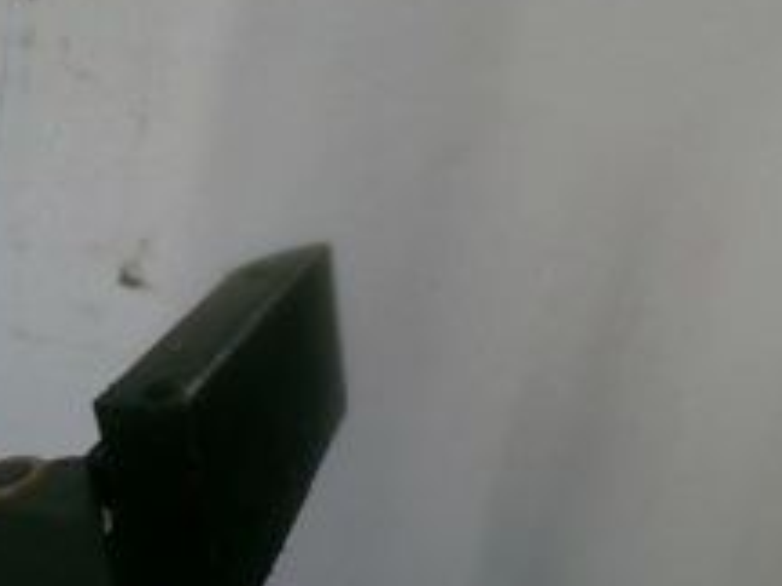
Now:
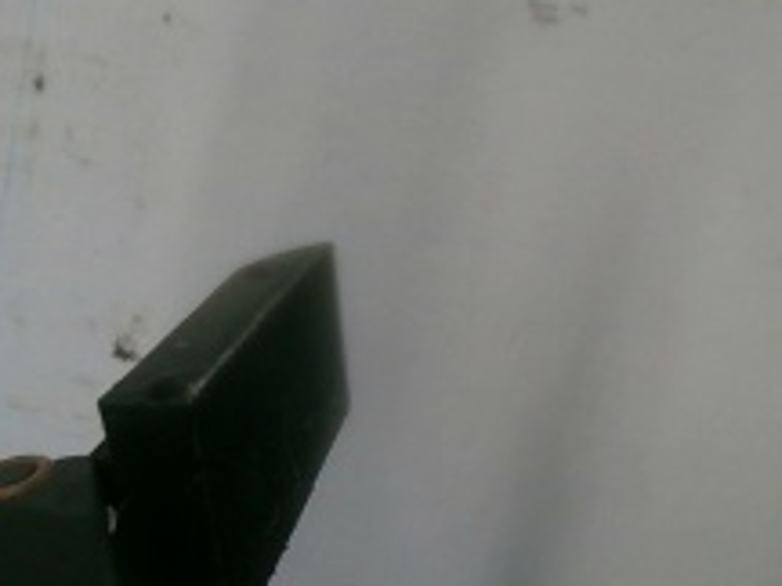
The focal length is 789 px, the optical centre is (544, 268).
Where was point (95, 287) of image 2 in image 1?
[98, 210]
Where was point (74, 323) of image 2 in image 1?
[77, 248]
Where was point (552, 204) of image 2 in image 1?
[587, 122]
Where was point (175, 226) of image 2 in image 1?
[181, 144]
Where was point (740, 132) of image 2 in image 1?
out of view
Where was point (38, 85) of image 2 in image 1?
out of view
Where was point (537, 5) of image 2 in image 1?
out of view
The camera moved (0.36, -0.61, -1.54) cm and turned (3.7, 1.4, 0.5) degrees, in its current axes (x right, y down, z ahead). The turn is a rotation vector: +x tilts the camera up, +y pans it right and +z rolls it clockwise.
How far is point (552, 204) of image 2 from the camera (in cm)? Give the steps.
In image 1: (587, 122)
Lens distortion: small
With the camera's turn undone = (587, 122) rotated by (-3.7, -1.4, -0.5) degrees = (566, 174)
Parallax in y = 174 - 204 = -30 px
Pixels from centre = 174 - 268 = -94 px
Depth = (focal length * move down - pixels from centre * move ahead) / parallax = (789 * (-0.61) - (-94) * (-1.54)) / (-30) = (-481.29 - 144.76) / (-30) = -626.05 / (-30) = 20.9 cm
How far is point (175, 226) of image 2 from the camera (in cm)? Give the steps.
In image 1: (181, 144)
Lens distortion: small
With the camera's turn undone = (181, 144) rotated by (-3.7, -1.4, -0.5) degrees = (160, 198)
Parallax in y = 198 - 226 = -28 px
Pixels from centre = 198 - 268 = -70 px
Depth = (focal length * move down - pixels from centre * move ahead) / parallax = (789 * (-0.61) - (-70) * (-1.54)) / (-28) = (-481.29 - 107.8) / (-28) = -589.09 / (-28) = 21.0 cm
